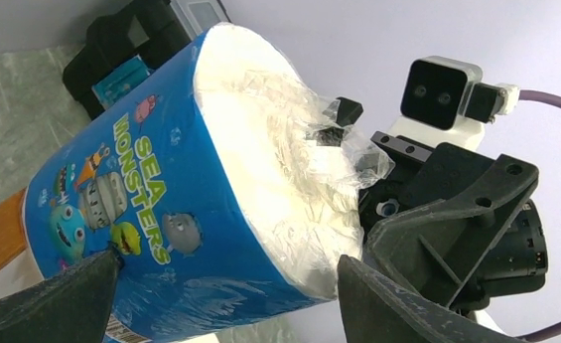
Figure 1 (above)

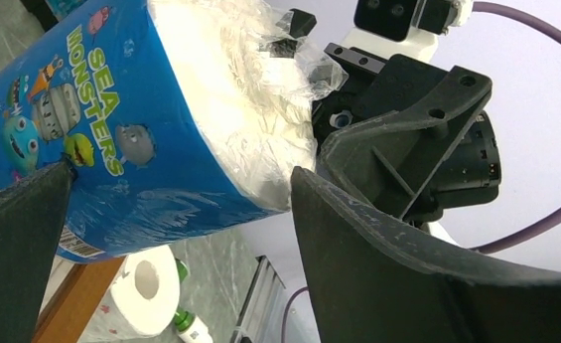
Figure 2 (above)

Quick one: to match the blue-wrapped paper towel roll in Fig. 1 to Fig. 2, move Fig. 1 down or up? up
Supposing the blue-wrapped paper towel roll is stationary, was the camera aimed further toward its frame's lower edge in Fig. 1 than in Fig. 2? no
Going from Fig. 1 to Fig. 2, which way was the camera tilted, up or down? down
